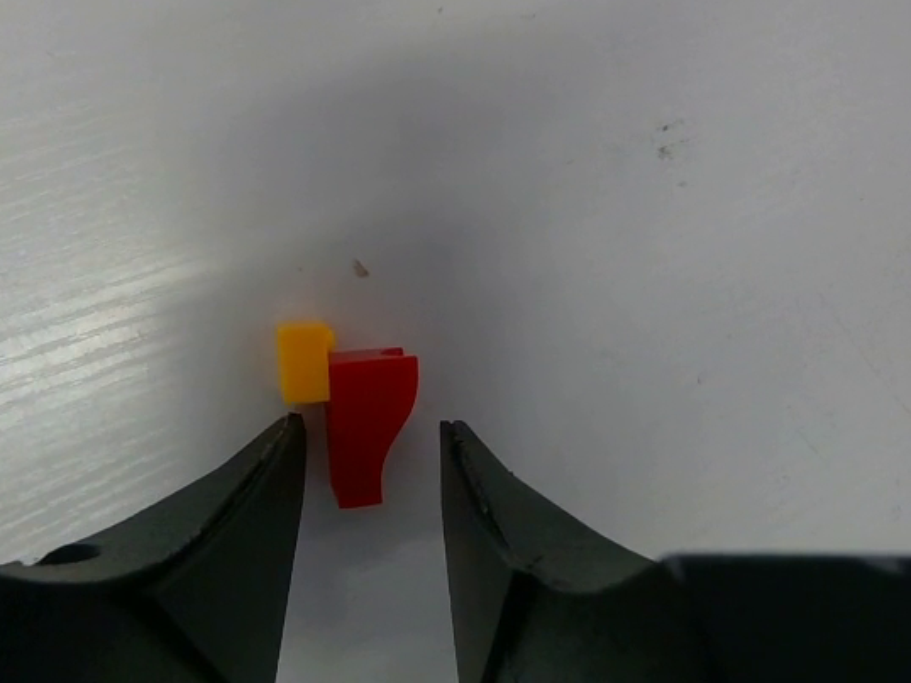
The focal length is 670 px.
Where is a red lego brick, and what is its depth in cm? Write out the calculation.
Position in the image: (375, 382)
Endpoints: (371, 351), (371, 504)
Apparent size = 504 - 351 = 153 px
Actual size: about 3.5 cm
Depth = focal length * actual size / apparent size = 670 * 3.5 / 153 = 15.3 cm
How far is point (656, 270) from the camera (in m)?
0.165
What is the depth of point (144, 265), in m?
0.141
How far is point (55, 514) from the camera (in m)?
0.144
